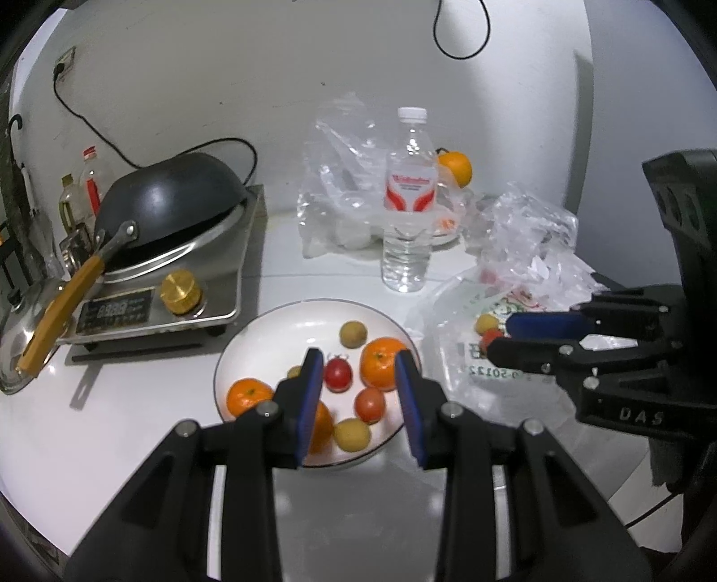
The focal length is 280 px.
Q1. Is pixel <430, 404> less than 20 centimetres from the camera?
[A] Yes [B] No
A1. A

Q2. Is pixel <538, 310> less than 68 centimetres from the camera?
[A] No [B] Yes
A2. B

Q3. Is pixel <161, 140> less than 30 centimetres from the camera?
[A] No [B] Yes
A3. A

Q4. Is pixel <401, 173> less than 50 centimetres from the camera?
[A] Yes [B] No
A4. A

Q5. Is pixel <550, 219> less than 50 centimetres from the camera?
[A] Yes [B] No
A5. A

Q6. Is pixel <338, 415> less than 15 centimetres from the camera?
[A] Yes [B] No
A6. B

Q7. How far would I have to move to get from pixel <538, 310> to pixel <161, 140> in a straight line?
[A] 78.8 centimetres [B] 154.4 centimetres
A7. A

